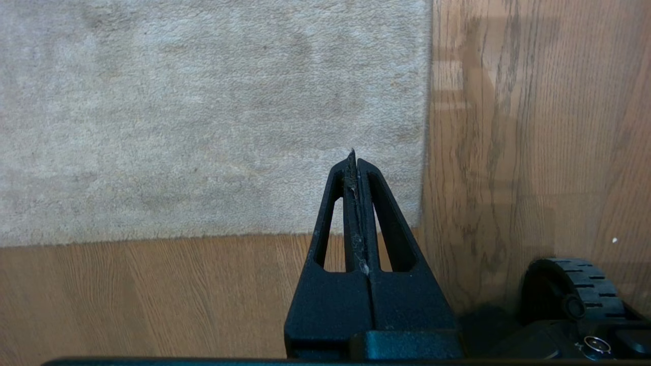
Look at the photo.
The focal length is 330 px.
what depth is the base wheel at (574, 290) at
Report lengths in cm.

~43.2 centimetres

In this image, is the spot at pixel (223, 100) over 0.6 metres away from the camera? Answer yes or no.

no

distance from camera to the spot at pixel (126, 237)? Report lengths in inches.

~21.5 inches

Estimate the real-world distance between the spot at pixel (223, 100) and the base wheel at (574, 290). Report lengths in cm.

~54.3 centimetres

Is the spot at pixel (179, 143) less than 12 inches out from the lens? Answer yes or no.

no

